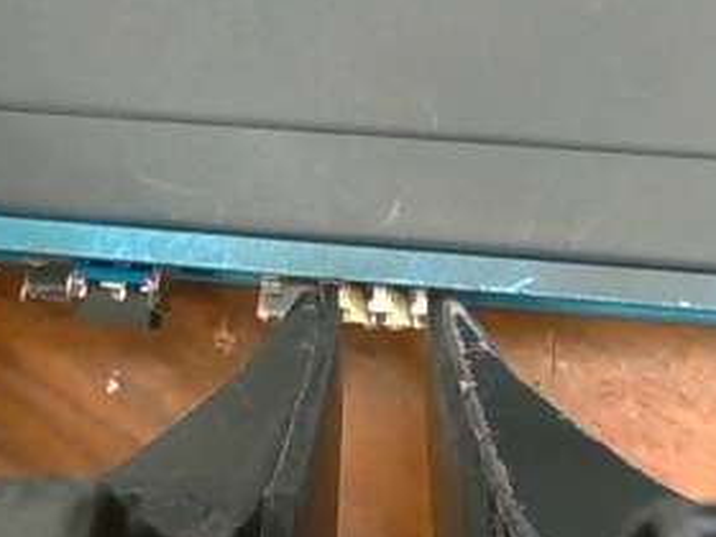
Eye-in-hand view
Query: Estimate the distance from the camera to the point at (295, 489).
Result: Roughly 79 millimeters.
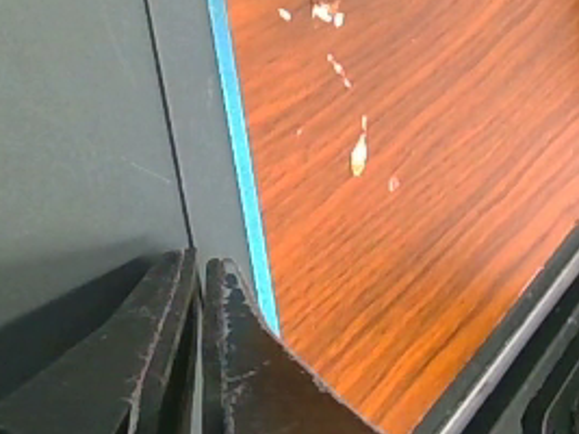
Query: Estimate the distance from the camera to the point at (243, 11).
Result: Roughly 224 millimeters.
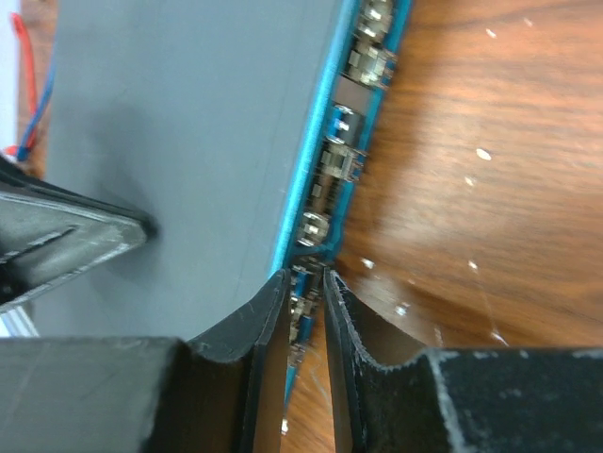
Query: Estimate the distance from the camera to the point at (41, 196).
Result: Roughly 188 millimeters.
